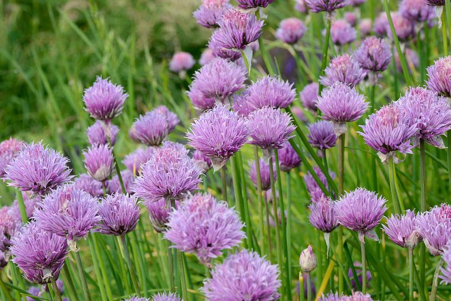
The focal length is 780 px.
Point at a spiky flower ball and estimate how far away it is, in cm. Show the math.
Pixel: (204, 227)
Edges: (167, 224), (243, 232)
Size in pixels = √((243 − 167)² + (232 − 224)²) = 76 px
Physical size ≈ 3.9 cm
Distance = focal length × physical size ÷ size in pixels = 780 × 3.9 ÷ 76 = 40.0 cm
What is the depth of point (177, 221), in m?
0.399
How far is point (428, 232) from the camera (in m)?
0.438
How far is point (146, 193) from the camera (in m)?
0.469
